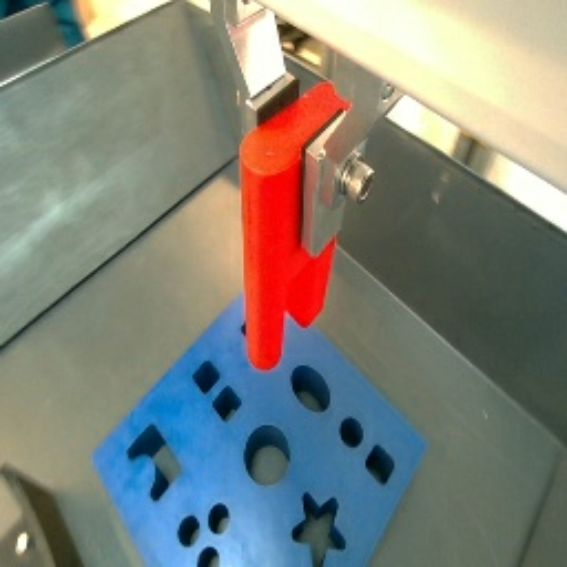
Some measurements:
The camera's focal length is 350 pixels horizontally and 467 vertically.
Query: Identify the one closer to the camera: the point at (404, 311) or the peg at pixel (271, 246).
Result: The peg at pixel (271, 246)
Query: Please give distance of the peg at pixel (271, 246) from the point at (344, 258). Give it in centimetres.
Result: 38.2 centimeters
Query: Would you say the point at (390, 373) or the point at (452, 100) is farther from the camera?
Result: The point at (390, 373)
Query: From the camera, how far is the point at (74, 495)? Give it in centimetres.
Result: 35.5 centimeters
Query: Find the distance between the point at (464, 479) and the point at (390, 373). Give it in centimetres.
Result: 10.9 centimeters
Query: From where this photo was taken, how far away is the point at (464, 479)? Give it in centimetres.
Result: 35.9 centimeters
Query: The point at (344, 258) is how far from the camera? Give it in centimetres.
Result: 49.6 centimeters
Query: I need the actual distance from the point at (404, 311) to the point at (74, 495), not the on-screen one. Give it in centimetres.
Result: 41.4 centimeters
